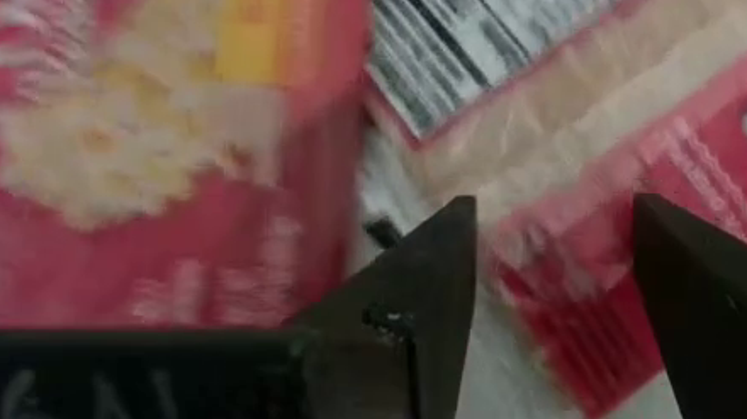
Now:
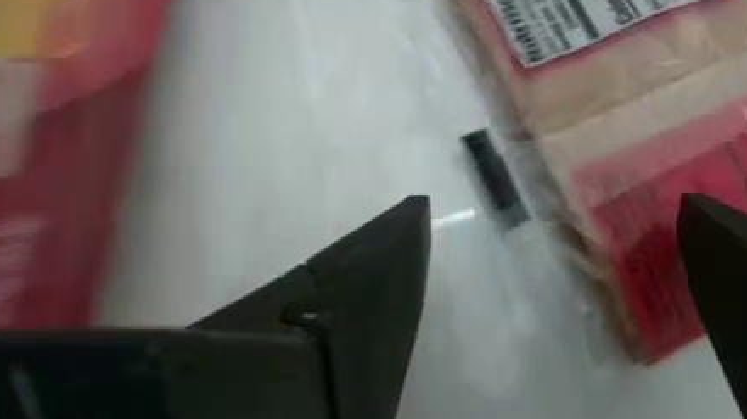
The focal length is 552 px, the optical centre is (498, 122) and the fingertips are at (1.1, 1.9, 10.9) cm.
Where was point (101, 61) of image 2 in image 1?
[323, 86]
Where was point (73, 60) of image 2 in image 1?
[302, 88]
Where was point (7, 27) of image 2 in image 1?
[252, 59]
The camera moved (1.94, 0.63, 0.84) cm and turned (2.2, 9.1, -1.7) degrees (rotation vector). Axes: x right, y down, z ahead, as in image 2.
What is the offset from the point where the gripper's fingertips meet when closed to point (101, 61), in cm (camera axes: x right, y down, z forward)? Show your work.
Same point in image 1: (323, 86)
Lens distortion: small
Corrected for the turn = (323, 86) rotated by (-2.2, -9.1, 1.7) degrees = (222, 99)
Parallax in x = 222 − 101 = 121 px
Pixels from centre = 222 − 498 = -276 px
Depth = (focal length × move right − pixels from centre × move ahead) / parallax = (552 × 1.94 − (-276) × 0.84) / 121 = (1070.88 − (-231.84)) / 121 = 1302.72 / 121 = 10.8 cm
Right of the camera = (x − centre x) × depth / focal length = (101 − 498) × 10.8 / 552 = -7.8 cm
Down from the camera = (y − centre y) × depth / focal length = (61 − 122) × 10.8 / 552 = -1.2 cm
Offset = (right, down, depth) − fingertips = (-7.8, -1.2, 10.8) − (1.1, 1.9, 10.9) = (-8.9, -3.1, -0.1) cm
Between the fingers? no
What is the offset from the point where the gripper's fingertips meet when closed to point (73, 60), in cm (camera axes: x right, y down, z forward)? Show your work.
Same point in image 1: (302, 88)
Lens distortion: small
Corrected for the turn = (302, 88) rotated by (-2.2, -9.1, 1.7) degrees = (198, 100)
Parallax in x = 198 − 73 = 125 px
Pixels from centre = 198 − 498 = -300 px
Depth = (focal length × move right − pixels from centre × move ahead) / parallax = (552 × 1.94 − (-300) × 0.84) / 125 = (1070.88 − (-252)) / 125 = 1322.88 / 125 = 10.6 cm
Right of the camera = (x − centre x) × depth / focal length = (73 − 498) × 10.6 / 552 = -8.2 cm
Down from the camera = (y − centre y) × depth / focal length = (60 − 122) × 10.6 / 552 = -1.2 cm
Offset = (right, down, depth) − fingertips = (-8.2, -1.2, 10.6) − (1.1, 1.9, 10.9) = (-9.3, -3.1, -0.3) cm
Between the fingers? no
